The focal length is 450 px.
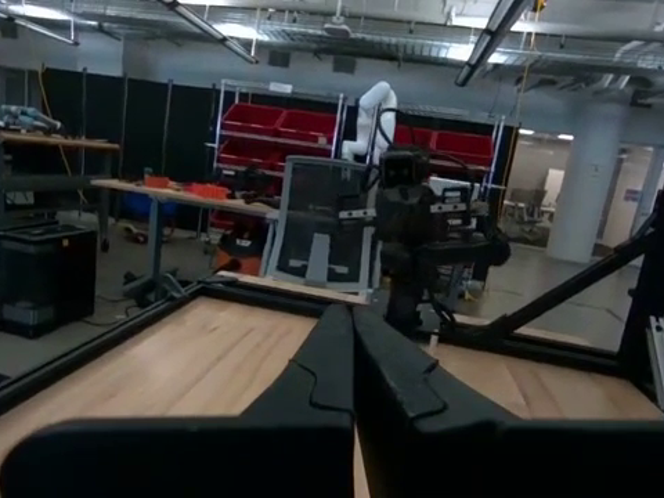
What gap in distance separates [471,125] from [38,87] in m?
4.458

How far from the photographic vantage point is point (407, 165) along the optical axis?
622 mm

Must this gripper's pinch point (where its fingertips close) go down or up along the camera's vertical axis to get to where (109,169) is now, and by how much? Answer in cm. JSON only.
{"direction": "up", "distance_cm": 71.7}

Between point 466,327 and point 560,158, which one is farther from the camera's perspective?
point 560,158

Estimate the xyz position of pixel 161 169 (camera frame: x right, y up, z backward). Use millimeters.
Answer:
(-1580, 734, -4092)

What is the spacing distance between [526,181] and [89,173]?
13.979 ft

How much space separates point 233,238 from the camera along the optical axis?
131.28 inches

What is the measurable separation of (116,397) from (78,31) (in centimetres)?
555.4

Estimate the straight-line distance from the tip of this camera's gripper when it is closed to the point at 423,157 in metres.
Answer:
0.552

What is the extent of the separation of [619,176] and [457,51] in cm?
210.1

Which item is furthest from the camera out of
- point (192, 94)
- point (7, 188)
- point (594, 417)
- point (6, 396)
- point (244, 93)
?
point (244, 93)

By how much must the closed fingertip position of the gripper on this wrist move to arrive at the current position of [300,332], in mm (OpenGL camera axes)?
(-57, -113, -601)

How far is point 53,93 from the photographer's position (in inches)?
168.04

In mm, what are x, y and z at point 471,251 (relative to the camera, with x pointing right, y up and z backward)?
(251, -4, -816)

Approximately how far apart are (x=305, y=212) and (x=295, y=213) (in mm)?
54

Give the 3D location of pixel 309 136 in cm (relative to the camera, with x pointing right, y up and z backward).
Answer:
(-19.2, 93.2, -371.2)

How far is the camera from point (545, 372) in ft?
2.265

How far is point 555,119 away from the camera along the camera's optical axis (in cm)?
464.0

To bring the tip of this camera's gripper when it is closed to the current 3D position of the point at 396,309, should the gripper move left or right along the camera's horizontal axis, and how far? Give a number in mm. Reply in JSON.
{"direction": "right", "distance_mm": 101}

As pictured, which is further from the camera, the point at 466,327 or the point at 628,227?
the point at 628,227

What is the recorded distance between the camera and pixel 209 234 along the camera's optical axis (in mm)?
4818

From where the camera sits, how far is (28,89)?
15.145 ft

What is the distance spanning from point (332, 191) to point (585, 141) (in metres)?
3.445

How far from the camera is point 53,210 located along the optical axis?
11.806 feet

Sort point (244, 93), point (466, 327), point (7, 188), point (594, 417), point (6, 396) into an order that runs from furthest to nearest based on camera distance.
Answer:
point (244, 93) → point (7, 188) → point (466, 327) → point (594, 417) → point (6, 396)

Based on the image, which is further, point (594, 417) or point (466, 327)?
point (466, 327)

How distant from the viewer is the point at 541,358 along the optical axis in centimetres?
73.2
